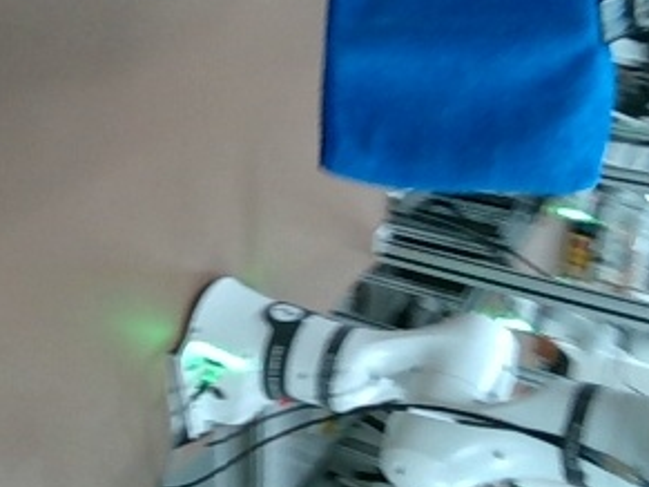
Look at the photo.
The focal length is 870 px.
Q: what depth is the spot at pixel (146, 39) at
Answer in m.
A: The camera is 0.901 m from the spot at pixel (146, 39).
Q: What's the depth to the towel at (471, 25), in m?
A: Roughly 0.333 m.
Q: Do you think the spot at pixel (627, 454) or the spot at pixel (172, 400) is closer to the camera?
A: The spot at pixel (627, 454) is in front.
Q: Find the distance between the spot at pixel (522, 5) and the camera. Answer in m.
A: Roughly 0.333 m.
Q: Depth estimate for the spot at pixel (400, 450), please. Answer in m.
A: 1.005 m.
Q: From where this photo was taken, how far away is the spot at pixel (170, 468), in m?
A: 1.172 m from the camera.
